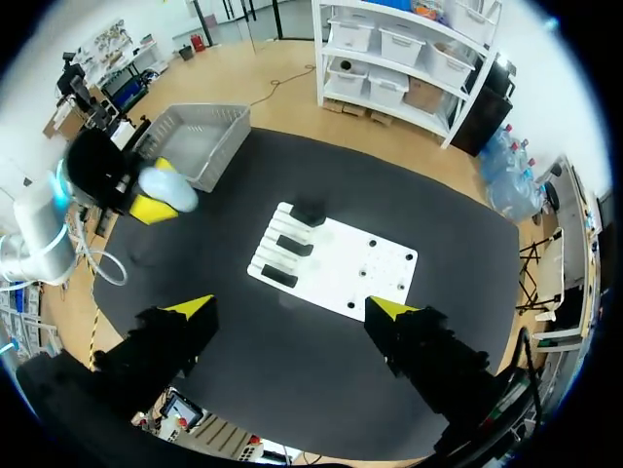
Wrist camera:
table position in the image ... x=225, y=352
